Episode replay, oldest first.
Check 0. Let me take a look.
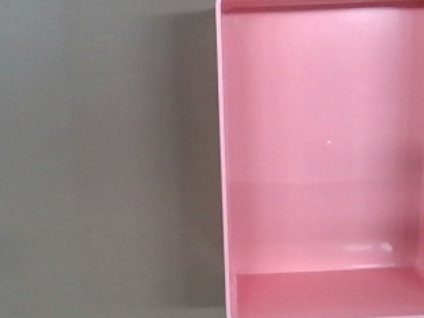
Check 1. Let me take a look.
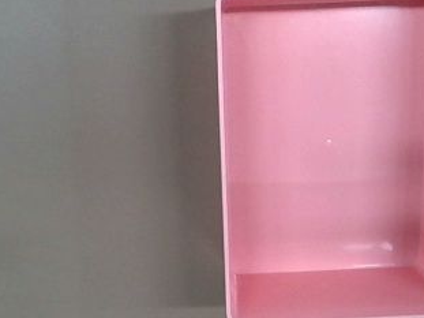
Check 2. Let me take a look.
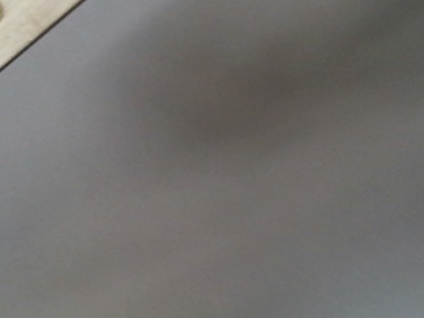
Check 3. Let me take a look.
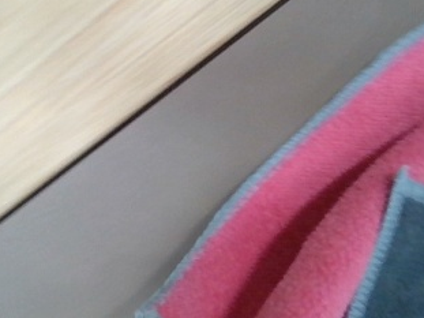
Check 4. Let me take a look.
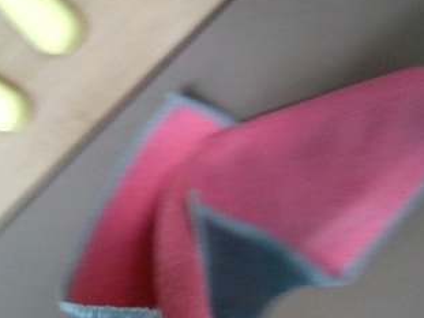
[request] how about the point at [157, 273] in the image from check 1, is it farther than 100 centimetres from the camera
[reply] no
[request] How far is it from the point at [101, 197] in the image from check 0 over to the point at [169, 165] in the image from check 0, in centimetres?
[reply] 8.5 centimetres
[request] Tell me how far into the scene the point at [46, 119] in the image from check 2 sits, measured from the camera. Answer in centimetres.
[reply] 44.6 centimetres
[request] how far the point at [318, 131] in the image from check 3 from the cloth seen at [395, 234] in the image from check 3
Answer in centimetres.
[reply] 4.8 centimetres
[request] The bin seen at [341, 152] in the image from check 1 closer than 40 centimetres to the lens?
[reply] no
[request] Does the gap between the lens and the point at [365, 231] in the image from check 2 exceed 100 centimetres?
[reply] no
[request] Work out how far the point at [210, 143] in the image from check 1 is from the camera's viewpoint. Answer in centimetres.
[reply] 57.9 centimetres
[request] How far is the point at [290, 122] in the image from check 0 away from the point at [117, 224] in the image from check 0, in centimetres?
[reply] 22.4 centimetres
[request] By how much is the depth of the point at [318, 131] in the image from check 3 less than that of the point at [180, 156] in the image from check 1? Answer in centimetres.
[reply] 37.6 centimetres
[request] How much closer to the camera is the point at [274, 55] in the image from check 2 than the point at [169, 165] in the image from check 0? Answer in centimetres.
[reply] 18.1 centimetres
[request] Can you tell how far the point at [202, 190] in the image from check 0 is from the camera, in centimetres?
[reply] 59.2 centimetres
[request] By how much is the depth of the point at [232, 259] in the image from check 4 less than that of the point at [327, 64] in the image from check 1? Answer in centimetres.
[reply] 31.9 centimetres
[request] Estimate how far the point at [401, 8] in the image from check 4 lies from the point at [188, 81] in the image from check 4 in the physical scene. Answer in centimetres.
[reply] 10.0 centimetres
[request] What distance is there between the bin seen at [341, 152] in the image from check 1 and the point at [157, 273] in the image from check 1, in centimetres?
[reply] 25.0 centimetres
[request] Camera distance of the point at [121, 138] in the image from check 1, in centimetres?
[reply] 57.4 centimetres
